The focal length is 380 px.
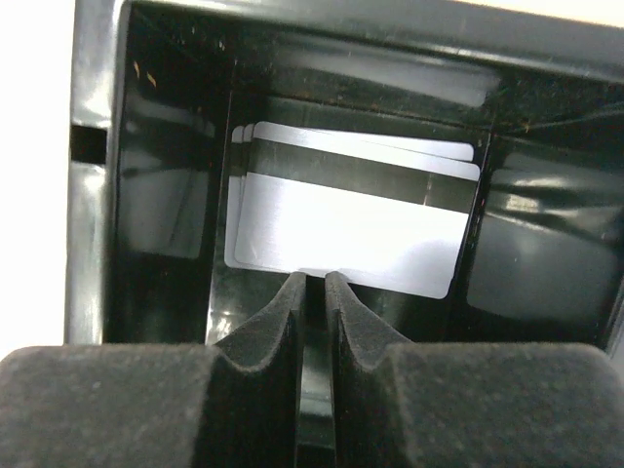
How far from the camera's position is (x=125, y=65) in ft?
0.225

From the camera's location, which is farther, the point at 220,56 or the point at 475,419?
the point at 220,56

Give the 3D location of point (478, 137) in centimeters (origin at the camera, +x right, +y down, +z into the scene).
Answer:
(6.0, -3.8, 14.2)

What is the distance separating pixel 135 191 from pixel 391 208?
9.5 cm

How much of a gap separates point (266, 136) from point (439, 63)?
0.081 m

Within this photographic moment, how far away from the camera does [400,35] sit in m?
0.067

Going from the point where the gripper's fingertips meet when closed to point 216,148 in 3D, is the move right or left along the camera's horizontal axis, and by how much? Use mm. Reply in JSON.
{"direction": "left", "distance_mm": 35}

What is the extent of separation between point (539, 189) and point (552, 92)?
0.039 m

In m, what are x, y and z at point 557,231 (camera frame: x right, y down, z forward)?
(0.064, -0.002, 0.101)

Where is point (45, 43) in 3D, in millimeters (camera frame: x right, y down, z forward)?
(-100, -71, 138)

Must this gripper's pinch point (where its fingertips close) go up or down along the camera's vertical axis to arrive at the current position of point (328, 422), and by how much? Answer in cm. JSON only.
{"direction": "down", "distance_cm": 6.5}

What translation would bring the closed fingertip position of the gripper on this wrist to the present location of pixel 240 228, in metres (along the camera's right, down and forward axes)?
(-0.029, -0.020, 0.000)

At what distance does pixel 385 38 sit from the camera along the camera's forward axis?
2.66 inches

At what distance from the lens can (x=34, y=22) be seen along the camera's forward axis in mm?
136

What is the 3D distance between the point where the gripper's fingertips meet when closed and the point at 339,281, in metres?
0.020

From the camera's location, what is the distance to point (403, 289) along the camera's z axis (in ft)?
0.510

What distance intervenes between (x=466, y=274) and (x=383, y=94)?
0.078 metres

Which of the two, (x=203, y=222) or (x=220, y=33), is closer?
(x=220, y=33)

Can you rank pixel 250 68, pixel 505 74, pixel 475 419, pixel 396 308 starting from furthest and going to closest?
1. pixel 396 308
2. pixel 250 68
3. pixel 505 74
4. pixel 475 419

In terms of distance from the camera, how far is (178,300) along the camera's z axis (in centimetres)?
12.4

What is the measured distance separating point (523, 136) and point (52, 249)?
0.181 meters

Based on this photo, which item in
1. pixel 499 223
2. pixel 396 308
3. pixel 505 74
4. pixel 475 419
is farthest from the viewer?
pixel 396 308

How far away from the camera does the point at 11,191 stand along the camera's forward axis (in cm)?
14.9

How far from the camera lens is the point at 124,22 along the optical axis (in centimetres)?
6.6

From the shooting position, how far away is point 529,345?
0.113 feet

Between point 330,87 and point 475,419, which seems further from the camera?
point 330,87

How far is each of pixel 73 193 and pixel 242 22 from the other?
0.044m
